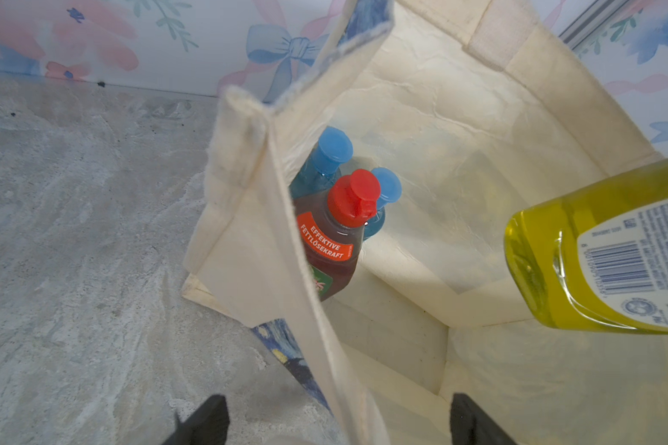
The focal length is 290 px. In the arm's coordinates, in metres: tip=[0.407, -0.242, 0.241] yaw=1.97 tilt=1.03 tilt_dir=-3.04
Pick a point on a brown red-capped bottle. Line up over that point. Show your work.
Brown red-capped bottle: at (331, 244)
Going straight down, the gripper lands at: (237, 406)
Gap right in the image ≈ 0.022 m
Gap up in the image ≈ 0.091 m
Image right, in the arm's axes = (cos(yaw), sin(yaw)) = (cos(1.97), sin(1.97)) = (-0.389, 0.921)
Image up, in the arm's axes = (-sin(yaw), cos(yaw)) = (-0.921, -0.389)
Move = gap right × image right + gap up × image up = 0.022 × (-0.389, 0.921) + 0.091 × (-0.921, -0.389) = (-0.092, -0.015) m
Goal = tip + move = (0.407, -0.242) + (-0.092, -0.015) = (0.315, -0.257) m
Distance to move = √((-0.092)² + (-0.015)²) = 0.093 m
Lined up before the move (within 0.02 m)? 0.093 ≥ 0.02, so no
